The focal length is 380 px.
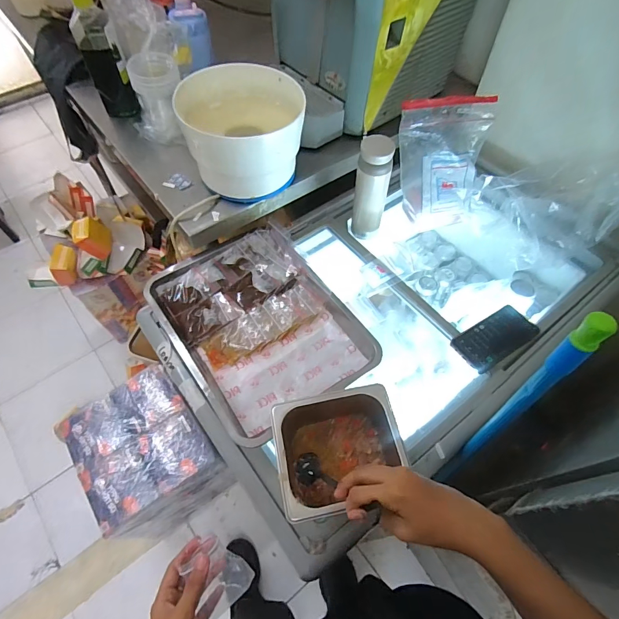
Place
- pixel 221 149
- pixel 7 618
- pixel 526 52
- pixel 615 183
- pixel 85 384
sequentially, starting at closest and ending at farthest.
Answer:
pixel 221 149 < pixel 615 183 < pixel 526 52 < pixel 7 618 < pixel 85 384

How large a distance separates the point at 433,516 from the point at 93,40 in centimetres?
101.2

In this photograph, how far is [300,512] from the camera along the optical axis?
46.3 cm

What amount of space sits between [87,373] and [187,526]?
77.0 centimetres

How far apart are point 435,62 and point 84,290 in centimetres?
131.4

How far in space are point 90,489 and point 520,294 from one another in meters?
1.170

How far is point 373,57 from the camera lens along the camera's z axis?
28.92 inches

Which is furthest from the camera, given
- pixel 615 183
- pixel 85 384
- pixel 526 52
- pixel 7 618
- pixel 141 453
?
pixel 85 384

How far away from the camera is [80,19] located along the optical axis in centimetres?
76.4

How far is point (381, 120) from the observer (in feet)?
2.917

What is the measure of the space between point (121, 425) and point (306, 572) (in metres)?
0.757

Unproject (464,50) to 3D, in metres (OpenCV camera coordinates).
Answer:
(0.384, -0.635, 0.967)

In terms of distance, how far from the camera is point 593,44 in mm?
765

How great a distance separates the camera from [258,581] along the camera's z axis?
3.900 ft

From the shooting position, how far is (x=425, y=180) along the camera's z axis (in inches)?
32.82

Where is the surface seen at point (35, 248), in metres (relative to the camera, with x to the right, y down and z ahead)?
(-1.460, -0.317, 2.053)

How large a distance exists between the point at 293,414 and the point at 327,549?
7.66 inches

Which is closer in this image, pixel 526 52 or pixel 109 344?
pixel 526 52

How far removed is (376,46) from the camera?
2.363ft

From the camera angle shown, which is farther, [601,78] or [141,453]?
[141,453]

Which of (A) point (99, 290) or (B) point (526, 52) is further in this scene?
(A) point (99, 290)

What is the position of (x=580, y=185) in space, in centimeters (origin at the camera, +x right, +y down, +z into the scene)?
(54.1, -24.5, 76.5)

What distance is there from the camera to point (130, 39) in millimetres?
864
